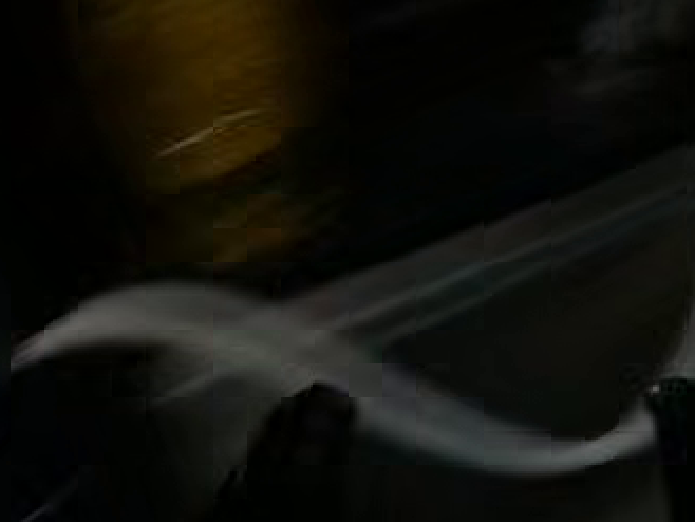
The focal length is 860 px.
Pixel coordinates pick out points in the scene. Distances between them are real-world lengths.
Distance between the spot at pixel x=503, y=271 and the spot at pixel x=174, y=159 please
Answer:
145 millimeters
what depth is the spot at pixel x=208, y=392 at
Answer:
329 millimeters
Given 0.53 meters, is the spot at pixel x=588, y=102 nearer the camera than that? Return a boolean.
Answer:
true
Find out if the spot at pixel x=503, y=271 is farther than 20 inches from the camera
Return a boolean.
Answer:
false
